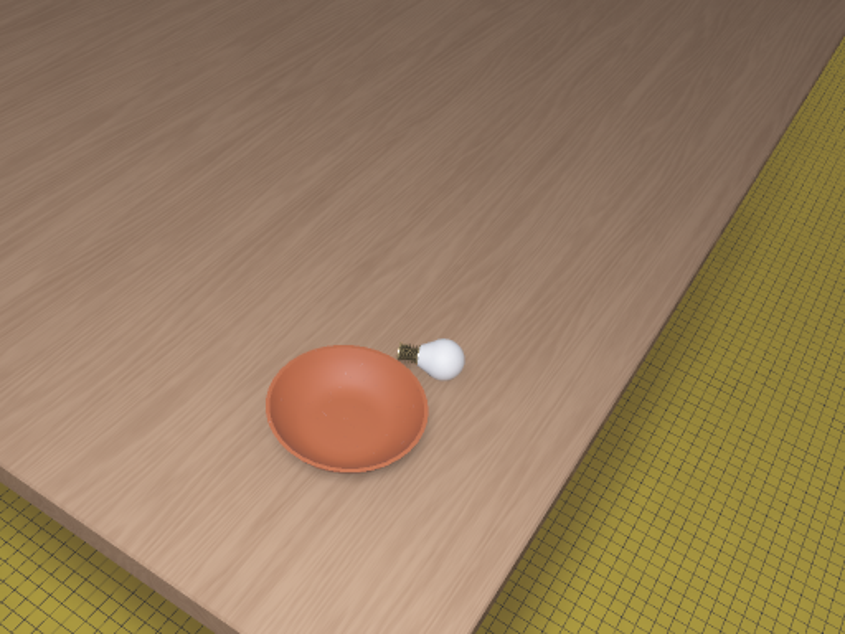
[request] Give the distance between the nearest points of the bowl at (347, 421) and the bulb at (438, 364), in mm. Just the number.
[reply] 13
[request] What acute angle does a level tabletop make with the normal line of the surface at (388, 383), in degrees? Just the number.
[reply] 46
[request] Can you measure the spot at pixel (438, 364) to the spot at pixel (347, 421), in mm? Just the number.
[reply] 86
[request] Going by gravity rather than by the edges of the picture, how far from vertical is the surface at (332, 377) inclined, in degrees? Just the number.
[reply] 52
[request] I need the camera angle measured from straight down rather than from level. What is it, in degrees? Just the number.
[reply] 45
